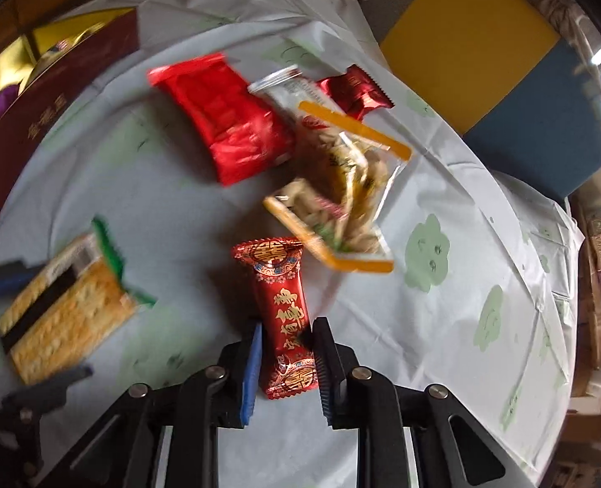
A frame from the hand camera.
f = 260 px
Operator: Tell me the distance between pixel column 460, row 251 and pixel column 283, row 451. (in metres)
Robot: 0.199
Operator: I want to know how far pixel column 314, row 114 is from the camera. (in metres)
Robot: 0.144
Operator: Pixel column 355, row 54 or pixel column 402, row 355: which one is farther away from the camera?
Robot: pixel column 355, row 54
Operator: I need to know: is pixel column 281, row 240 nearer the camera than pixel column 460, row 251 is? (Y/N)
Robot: Y
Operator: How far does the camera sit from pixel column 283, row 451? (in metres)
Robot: 0.106
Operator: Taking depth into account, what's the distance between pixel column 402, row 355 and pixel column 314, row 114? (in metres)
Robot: 0.162
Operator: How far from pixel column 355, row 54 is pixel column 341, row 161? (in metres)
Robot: 0.216
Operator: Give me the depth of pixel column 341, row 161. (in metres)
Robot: 0.134
